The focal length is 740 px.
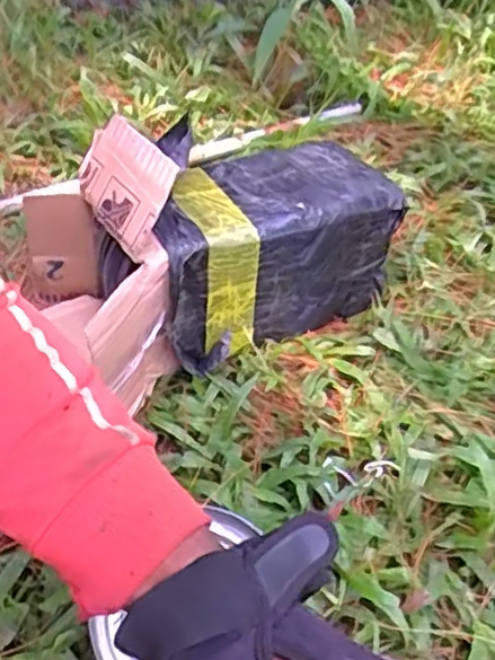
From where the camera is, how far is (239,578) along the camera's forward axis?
0.28 m

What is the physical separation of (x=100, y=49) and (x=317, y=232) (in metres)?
0.73

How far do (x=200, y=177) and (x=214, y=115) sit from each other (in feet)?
1.28

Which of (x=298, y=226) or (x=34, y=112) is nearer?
(x=298, y=226)

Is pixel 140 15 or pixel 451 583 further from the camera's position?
pixel 140 15

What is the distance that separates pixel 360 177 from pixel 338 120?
1.120 feet

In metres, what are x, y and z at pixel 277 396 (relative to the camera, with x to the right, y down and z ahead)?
(0.028, 0.060, 0.676)

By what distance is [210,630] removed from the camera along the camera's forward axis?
27.8 centimetres

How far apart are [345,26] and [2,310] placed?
3.089 feet

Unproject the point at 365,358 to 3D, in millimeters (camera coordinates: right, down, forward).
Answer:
(113, 27, 712)

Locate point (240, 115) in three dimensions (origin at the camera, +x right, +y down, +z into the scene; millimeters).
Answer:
(-10, -303, 1051)

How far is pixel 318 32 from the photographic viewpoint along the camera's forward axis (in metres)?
1.20

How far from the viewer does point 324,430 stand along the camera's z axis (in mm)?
640

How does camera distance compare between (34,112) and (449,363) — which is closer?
(449,363)

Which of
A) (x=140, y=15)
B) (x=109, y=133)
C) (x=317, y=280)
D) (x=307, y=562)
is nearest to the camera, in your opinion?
(x=307, y=562)

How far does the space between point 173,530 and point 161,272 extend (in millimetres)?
338

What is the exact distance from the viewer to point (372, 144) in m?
0.99

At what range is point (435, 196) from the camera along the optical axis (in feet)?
3.05

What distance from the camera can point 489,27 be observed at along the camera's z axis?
45.74 inches

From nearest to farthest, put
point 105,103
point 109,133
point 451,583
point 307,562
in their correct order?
point 307,562
point 451,583
point 109,133
point 105,103

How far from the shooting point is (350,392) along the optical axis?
681 millimetres

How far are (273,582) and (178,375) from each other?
1.262 feet

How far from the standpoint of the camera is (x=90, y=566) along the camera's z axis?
0.31 metres
